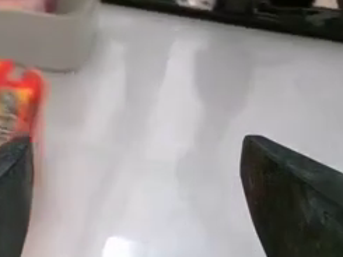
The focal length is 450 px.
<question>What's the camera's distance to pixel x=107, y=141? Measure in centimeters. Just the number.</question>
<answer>46.3</answer>
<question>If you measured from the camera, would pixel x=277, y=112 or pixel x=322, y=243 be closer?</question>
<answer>pixel x=322, y=243</answer>
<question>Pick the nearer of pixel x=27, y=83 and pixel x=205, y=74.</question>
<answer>pixel x=27, y=83</answer>
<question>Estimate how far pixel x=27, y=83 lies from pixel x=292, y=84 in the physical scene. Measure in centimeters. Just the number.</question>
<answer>32.7</answer>
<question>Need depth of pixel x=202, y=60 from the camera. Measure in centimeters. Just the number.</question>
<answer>59.3</answer>
